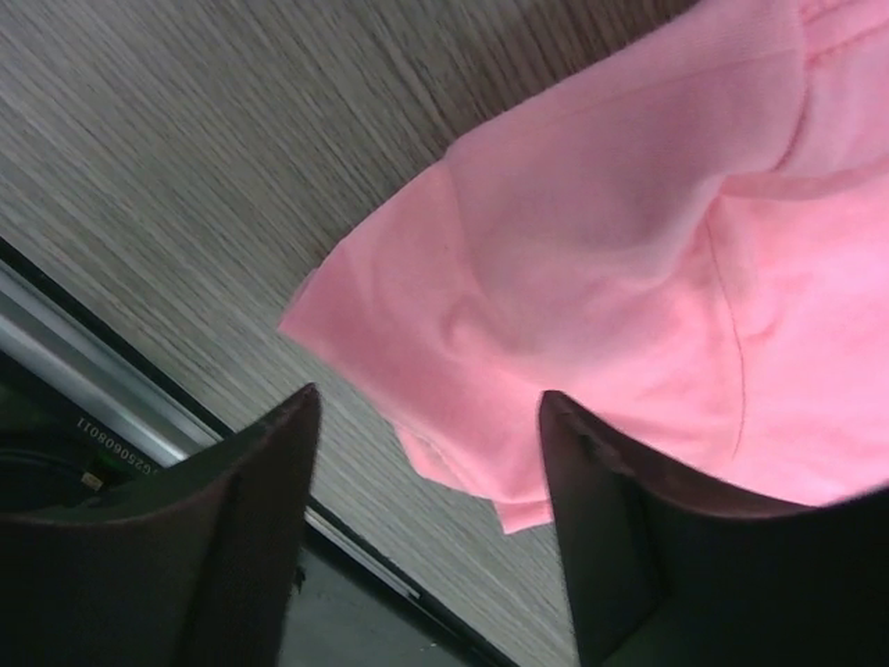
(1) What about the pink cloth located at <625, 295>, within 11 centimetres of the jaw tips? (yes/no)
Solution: Yes
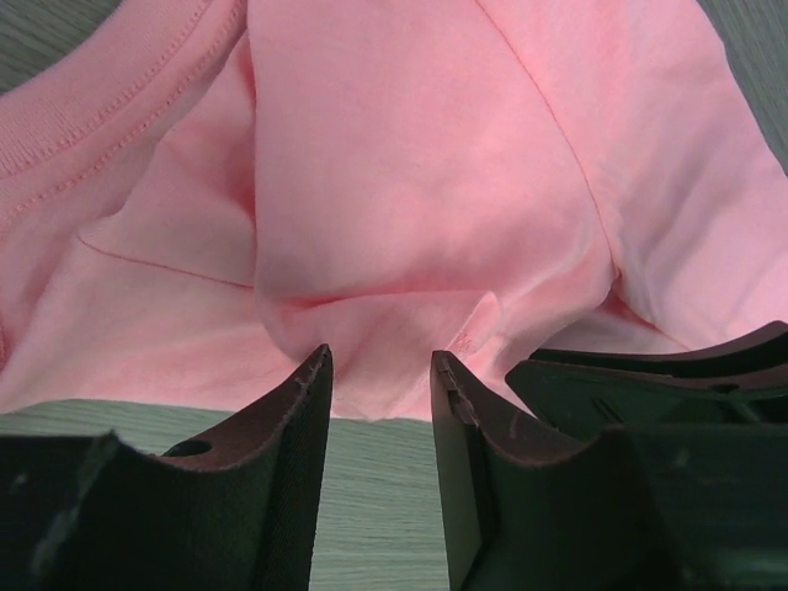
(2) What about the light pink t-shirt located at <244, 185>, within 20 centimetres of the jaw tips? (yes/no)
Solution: Yes
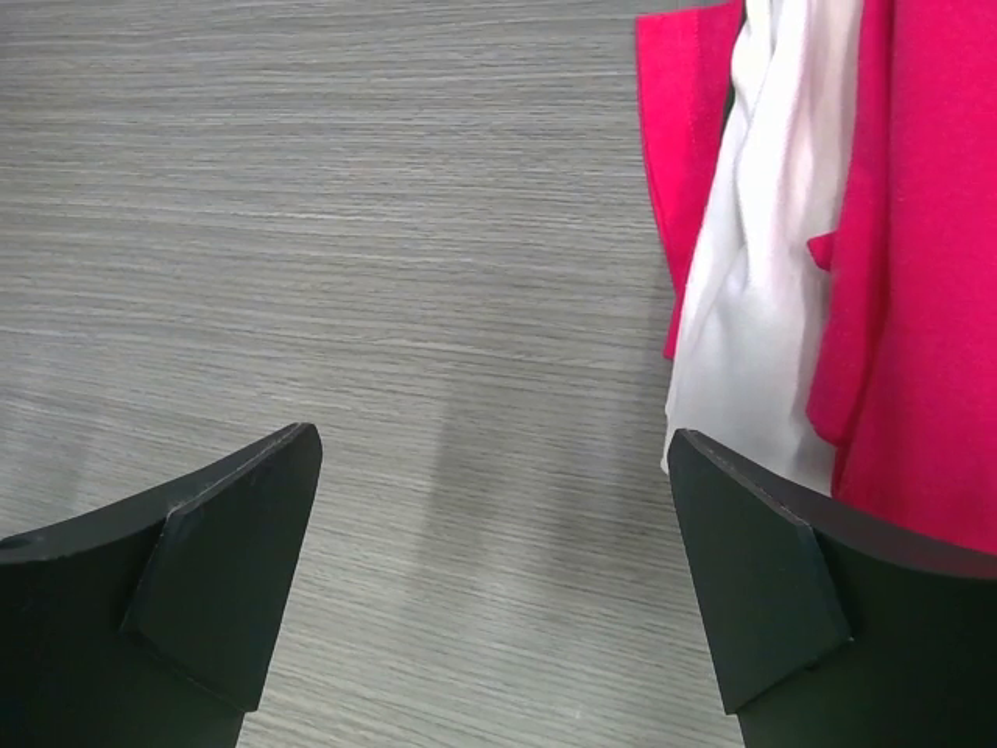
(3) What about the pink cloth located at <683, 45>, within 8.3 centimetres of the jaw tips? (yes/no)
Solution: No
